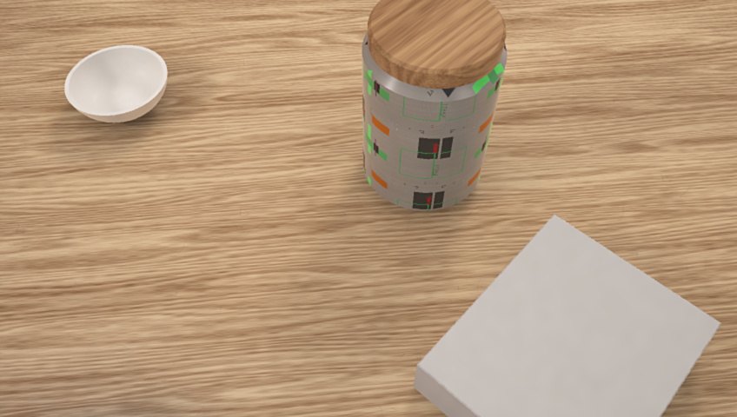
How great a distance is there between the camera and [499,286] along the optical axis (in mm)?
392

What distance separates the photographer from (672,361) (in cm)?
36.4

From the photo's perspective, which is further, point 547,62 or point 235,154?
point 547,62

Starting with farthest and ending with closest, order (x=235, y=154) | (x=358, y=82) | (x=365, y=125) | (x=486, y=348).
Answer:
1. (x=358, y=82)
2. (x=235, y=154)
3. (x=365, y=125)
4. (x=486, y=348)

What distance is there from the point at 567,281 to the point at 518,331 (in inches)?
1.88

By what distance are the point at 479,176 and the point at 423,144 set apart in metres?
0.084

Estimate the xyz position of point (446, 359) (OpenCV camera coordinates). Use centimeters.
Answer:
(4.4, 8.6, 36.5)

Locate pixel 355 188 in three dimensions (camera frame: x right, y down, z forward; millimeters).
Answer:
(-9, -15, 482)

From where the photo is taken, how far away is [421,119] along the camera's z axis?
38.6cm

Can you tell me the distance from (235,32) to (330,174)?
0.187 meters

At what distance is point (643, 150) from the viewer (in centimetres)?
50.3

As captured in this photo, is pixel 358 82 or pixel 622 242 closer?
pixel 622 242

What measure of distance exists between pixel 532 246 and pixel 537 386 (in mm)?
92

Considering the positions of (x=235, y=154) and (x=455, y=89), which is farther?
(x=235, y=154)

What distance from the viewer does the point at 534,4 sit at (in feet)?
1.988

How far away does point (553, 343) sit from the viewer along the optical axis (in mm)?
371

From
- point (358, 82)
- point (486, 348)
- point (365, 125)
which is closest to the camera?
point (486, 348)

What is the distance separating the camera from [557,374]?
360 mm

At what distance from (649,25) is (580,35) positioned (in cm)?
6.7

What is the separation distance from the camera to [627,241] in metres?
0.455

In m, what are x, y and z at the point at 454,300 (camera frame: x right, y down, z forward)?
(0.058, 0.061, 0.428)

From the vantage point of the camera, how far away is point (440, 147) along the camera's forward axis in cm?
40.6

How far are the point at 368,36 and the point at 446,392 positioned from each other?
20.9 cm
